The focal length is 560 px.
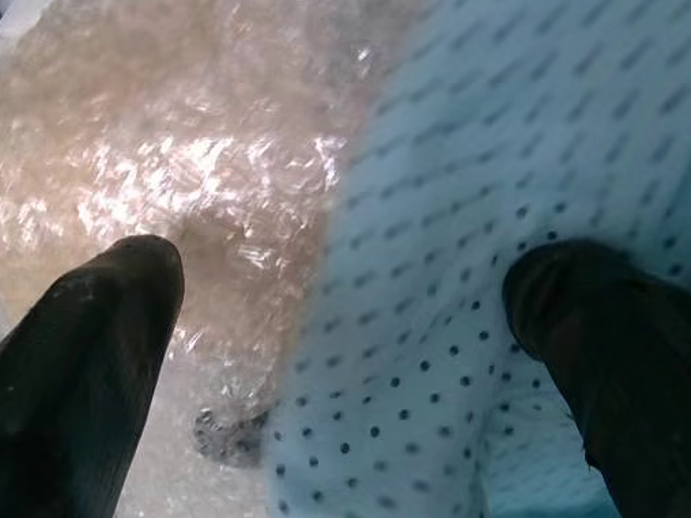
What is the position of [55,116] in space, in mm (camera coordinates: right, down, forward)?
(-60, -29, 110)

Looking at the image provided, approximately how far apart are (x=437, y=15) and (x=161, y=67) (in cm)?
5.4

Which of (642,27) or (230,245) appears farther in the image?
(230,245)

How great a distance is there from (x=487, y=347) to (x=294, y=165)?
0.158 ft

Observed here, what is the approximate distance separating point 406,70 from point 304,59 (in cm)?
2.0

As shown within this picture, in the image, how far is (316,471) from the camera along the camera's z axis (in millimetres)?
106

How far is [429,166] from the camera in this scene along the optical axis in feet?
0.296

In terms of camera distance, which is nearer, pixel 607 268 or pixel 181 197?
pixel 607 268

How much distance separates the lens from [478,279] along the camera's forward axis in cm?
9.9

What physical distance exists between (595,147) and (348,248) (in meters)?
0.044

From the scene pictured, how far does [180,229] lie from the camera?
0.351 ft

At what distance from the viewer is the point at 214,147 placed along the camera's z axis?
101 millimetres

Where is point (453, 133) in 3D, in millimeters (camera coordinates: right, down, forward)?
(18, -20, 90)

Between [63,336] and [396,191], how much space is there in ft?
0.176

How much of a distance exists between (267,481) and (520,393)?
52mm

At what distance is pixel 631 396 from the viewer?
7.1 centimetres

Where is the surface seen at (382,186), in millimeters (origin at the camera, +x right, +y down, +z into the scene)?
(6, -12, 91)

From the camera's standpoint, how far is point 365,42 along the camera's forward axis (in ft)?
0.307

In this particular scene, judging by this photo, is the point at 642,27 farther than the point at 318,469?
No

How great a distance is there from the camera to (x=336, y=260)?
0.315 feet

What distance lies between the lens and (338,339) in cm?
9.9
